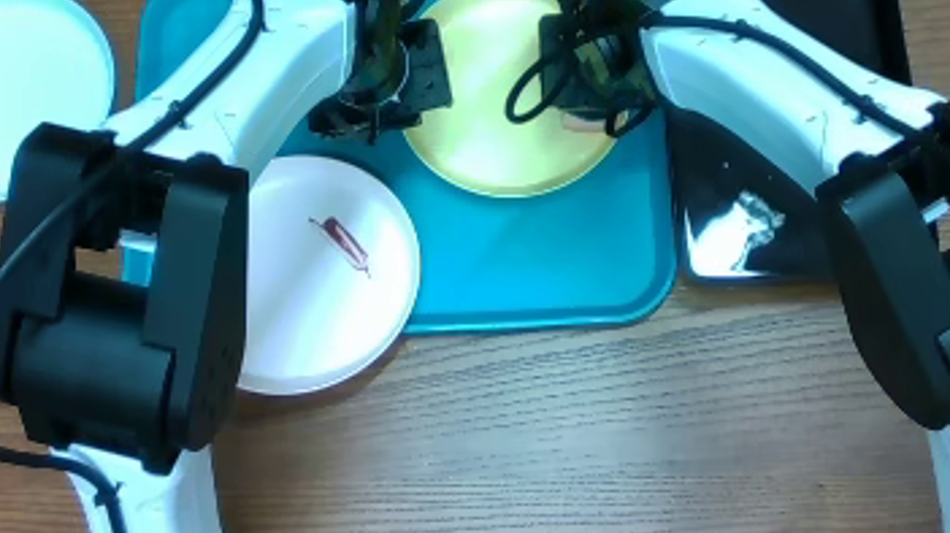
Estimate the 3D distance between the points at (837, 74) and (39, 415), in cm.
38.3
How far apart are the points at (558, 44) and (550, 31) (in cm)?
1.1
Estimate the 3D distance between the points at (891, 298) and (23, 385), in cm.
35.8
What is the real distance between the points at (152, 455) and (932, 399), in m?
0.329
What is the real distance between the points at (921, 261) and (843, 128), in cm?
6.9
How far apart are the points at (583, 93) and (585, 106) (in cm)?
1.0
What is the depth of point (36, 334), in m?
0.505
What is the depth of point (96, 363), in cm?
50.1
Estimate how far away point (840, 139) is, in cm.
53.8
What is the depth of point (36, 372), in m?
0.504
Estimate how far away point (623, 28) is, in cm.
68.4
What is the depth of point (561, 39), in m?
0.866
